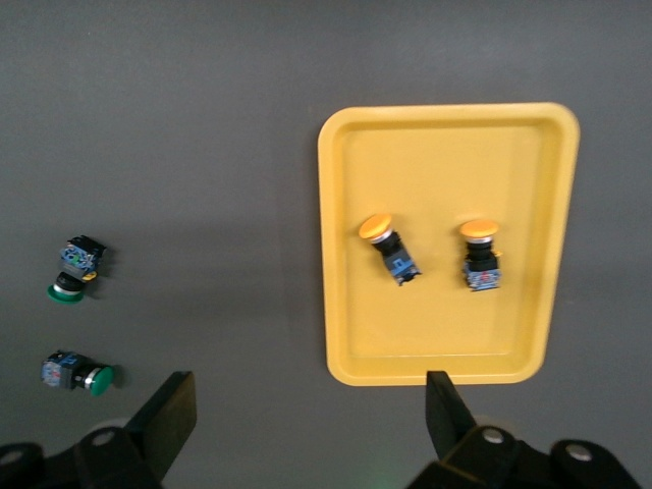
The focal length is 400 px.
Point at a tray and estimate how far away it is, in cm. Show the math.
Position in the image: (438, 163)
Edges: (321, 247), (564, 242)
Span in the image = sqrt((564 - 321)^2 + (247 - 242)^2) = 243 px
True span: about 27.0 cm
Distance from the camera = focal length * true span / span in the image = 400 * 27.0 / 243 = 44.4 cm
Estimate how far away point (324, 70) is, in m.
0.412
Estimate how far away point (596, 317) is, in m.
0.493
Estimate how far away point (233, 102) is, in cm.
42.5
